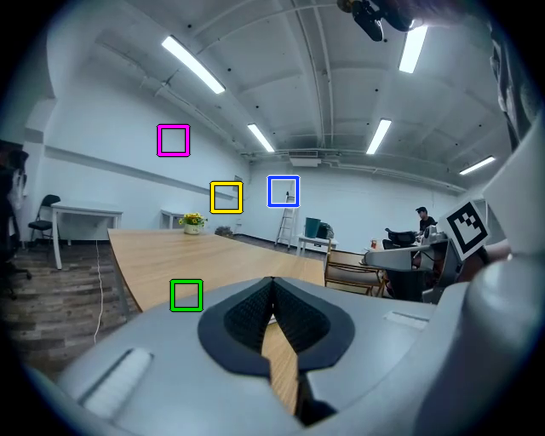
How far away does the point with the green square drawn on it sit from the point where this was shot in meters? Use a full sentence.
From the lens, the point with the green square drawn on it is about 0.26 m away.

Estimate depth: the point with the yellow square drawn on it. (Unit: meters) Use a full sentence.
The camera sees the point with the yellow square drawn on it at a depth of 4.07 m.

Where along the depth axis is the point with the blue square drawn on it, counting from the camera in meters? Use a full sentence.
In camera coordinates, the point with the blue square drawn on it has a depth of 4.43 m.

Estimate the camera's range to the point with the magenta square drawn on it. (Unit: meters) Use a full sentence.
Along the camera's viewing axis, the point with the magenta square drawn on it is 2.13 m out.

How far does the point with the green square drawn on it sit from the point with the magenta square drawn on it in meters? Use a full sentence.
Measured point to point, the point with the magenta square drawn on it and the point with the green square drawn on it are 3.22 m apart.

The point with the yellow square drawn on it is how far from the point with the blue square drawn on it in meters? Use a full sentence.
A straight line from the point with the blue square drawn on it to the point with the yellow square drawn on it would be 1.95 m long.

